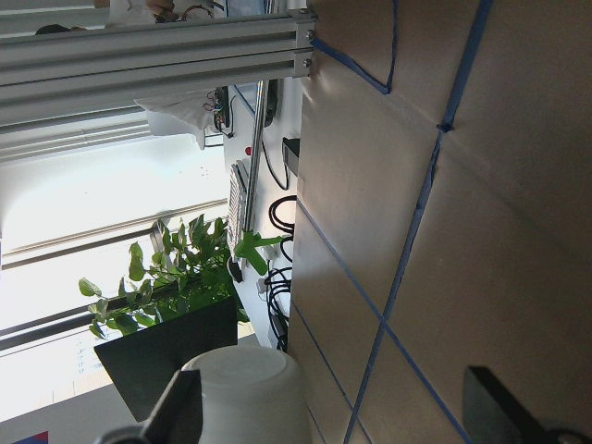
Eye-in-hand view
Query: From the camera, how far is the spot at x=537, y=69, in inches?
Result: The depth is 9.7 inches.
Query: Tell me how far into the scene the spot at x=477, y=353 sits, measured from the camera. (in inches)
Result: 14.1 inches.
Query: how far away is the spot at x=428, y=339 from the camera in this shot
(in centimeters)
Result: Roughly 42.0 centimeters.
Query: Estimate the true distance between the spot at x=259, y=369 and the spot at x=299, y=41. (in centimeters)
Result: Around 37.0 centimeters.
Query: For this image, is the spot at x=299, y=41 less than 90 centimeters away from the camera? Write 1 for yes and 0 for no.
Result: 1
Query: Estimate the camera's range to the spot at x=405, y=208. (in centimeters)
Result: It's about 40.1 centimeters away.
